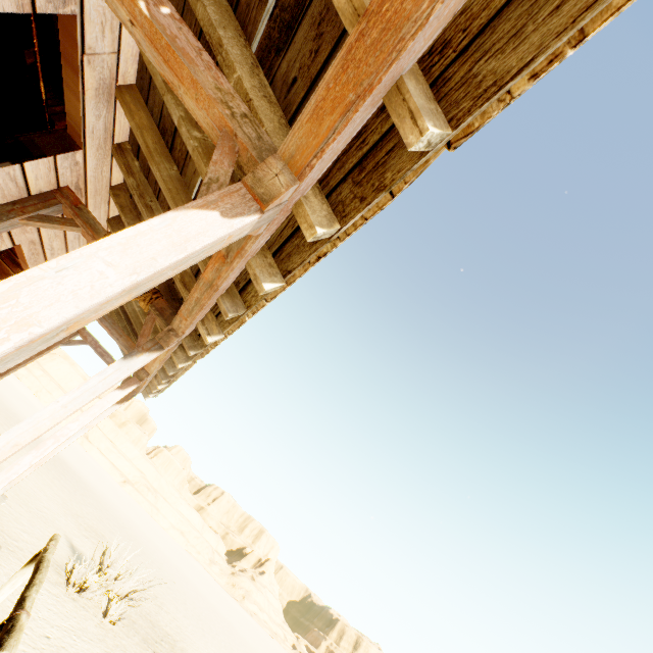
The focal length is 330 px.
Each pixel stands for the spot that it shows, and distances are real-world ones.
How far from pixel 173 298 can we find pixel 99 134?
5.76 ft

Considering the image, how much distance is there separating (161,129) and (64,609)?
7784 millimetres

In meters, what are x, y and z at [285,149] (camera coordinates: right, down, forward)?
(-0.18, -0.78, 1.45)

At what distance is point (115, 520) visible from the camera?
21.3 metres

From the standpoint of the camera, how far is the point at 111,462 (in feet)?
262

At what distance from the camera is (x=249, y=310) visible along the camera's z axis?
2.92 metres

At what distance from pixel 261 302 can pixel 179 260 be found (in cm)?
154

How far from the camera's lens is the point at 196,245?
1.27 m

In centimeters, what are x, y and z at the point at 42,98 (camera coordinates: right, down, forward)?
(-238, -191, 274)

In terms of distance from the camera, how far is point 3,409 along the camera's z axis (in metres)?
20.6

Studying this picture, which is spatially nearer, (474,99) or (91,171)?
(474,99)

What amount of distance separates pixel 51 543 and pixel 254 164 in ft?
14.6

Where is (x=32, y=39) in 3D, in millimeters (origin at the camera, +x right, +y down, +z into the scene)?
(-2115, -2063, 2346)

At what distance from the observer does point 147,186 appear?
346cm

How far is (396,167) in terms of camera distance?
1.47m

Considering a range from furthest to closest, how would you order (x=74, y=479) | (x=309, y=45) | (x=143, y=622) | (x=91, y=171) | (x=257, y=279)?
(x=74, y=479) → (x=143, y=622) → (x=91, y=171) → (x=257, y=279) → (x=309, y=45)

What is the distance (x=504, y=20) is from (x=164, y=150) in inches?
111

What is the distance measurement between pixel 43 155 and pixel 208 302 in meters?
2.13

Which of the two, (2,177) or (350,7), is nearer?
(350,7)

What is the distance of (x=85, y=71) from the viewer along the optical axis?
8.39 ft

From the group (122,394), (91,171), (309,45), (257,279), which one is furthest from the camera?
(122,394)

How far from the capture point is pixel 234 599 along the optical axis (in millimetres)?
75062

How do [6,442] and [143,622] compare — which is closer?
[6,442]
